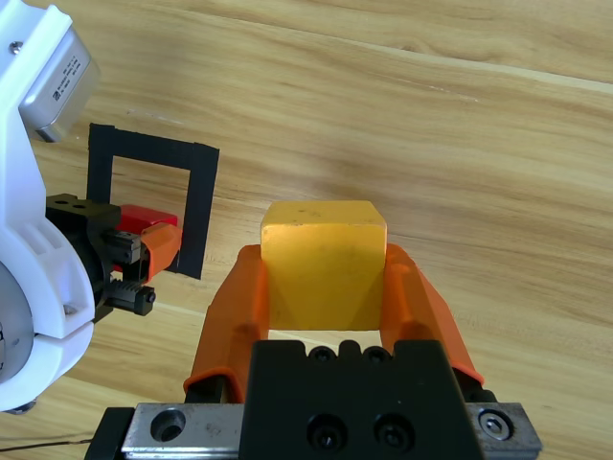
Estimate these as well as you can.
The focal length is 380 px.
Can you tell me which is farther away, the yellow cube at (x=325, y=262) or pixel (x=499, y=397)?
That's pixel (x=499, y=397).

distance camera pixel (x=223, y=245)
That's 29 cm.

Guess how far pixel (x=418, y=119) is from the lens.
The camera is 25 cm from pixel (x=418, y=119).

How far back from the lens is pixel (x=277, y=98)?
Close to 26 cm.

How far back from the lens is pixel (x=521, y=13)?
Approximately 23 cm.

